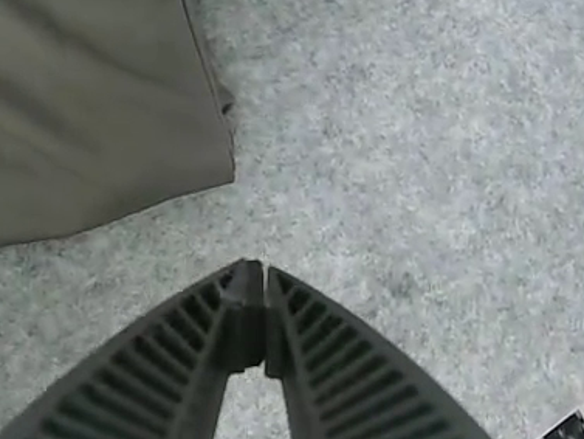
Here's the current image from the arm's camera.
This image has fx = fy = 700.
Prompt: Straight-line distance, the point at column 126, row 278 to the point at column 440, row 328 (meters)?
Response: approximately 0.149 m

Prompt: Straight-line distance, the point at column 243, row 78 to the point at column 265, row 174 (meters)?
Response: approximately 0.044 m

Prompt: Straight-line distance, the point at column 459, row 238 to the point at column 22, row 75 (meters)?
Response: approximately 0.208 m

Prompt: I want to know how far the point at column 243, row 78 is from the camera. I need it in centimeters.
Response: approximately 31.0 cm

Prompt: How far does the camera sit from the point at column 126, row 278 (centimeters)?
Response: approximately 30.2 cm

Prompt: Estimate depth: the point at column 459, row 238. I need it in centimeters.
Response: approximately 33.9 cm

